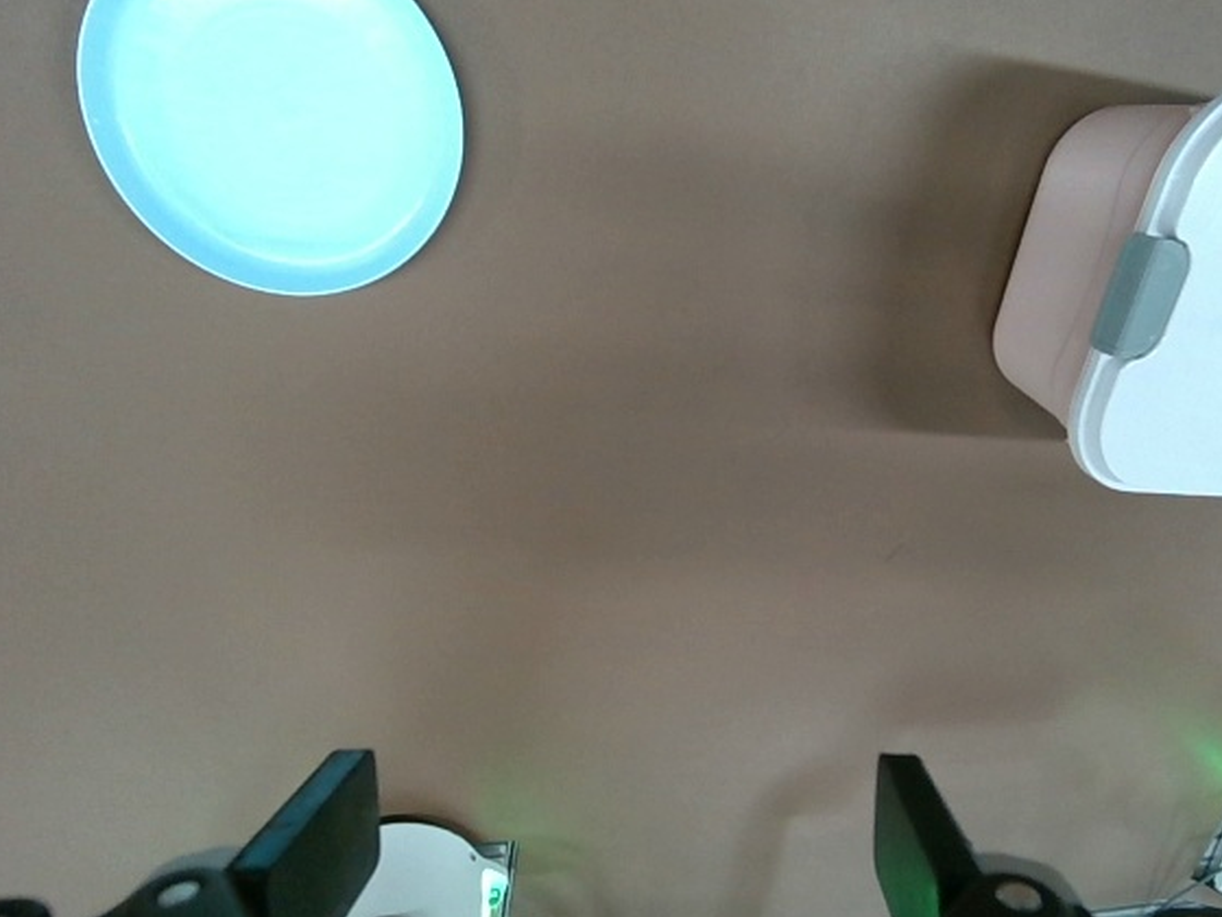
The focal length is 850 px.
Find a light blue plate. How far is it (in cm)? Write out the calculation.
Location: (271, 110)
Endpoints: (86, 121), (461, 121)
Apparent size = 461 - 86 = 375 px
Actual size ~ 18.4 cm
Depth = focal length * actual size / apparent size = 850 * 18.4 / 375 = 41.7 cm
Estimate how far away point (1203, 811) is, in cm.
99.0
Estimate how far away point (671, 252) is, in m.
0.54
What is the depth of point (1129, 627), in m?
0.81
